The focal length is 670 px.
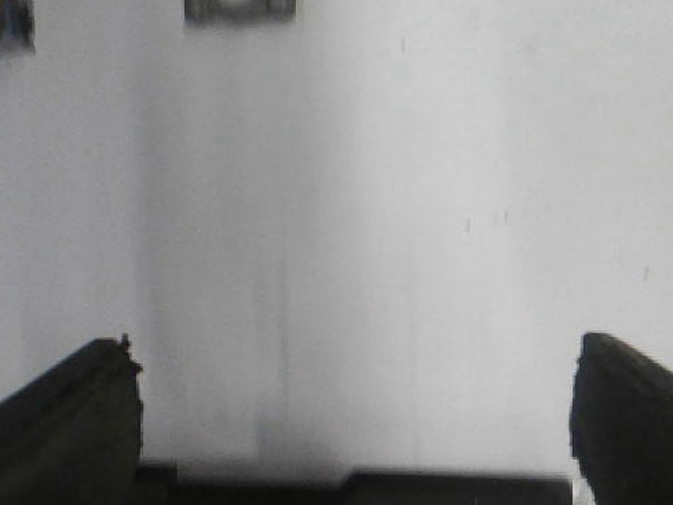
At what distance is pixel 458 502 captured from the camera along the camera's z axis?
0.283 meters

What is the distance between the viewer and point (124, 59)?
1.091ft

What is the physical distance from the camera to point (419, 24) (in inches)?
11.90

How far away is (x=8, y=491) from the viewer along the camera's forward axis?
74 mm

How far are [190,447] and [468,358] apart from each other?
13.8 cm

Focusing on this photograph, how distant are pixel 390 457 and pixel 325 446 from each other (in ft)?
0.098

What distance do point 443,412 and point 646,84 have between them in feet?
0.539

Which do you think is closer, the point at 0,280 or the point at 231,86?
the point at 231,86

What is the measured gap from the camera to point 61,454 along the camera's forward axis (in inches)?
3.29

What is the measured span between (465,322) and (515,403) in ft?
0.131

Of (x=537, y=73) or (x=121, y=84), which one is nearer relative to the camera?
(x=537, y=73)

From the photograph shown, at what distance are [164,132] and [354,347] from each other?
0.138 m

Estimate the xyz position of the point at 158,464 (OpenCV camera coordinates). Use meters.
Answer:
(-0.085, 0.101, 0.329)

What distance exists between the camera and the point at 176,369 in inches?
12.85

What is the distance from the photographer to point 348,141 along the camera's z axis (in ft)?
1.013

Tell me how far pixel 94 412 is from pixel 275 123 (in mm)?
240

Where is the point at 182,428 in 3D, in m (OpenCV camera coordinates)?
(-0.073, 0.083, 0.326)

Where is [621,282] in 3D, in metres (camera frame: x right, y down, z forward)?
(0.119, 0.013, 0.283)

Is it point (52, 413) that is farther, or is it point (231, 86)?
point (231, 86)

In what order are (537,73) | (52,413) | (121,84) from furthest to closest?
1. (121,84)
2. (537,73)
3. (52,413)

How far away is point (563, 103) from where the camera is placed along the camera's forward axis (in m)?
0.288

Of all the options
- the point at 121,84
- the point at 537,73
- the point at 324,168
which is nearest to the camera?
the point at 537,73

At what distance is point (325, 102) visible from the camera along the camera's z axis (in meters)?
0.311
